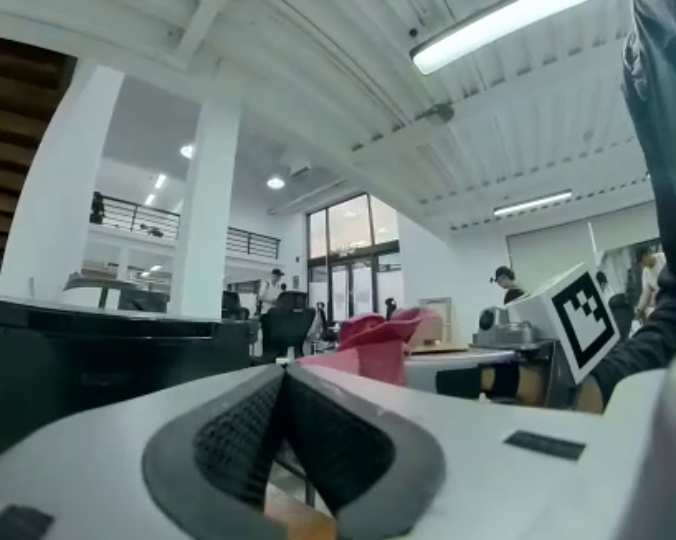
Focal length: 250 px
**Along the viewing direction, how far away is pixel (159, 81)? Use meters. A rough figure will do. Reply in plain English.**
The depth of pixel (159, 81) is 1.1 metres.

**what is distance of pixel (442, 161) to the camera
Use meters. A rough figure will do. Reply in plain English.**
The distance between the lens and pixel (442, 161) is 2.8 metres.

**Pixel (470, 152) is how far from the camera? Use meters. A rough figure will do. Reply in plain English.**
The range from the camera to pixel (470, 152) is 2.6 metres.

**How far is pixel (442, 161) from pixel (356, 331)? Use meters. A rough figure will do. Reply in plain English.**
The real-world distance between pixel (442, 161) and pixel (356, 331) is approximately 3.2 metres.

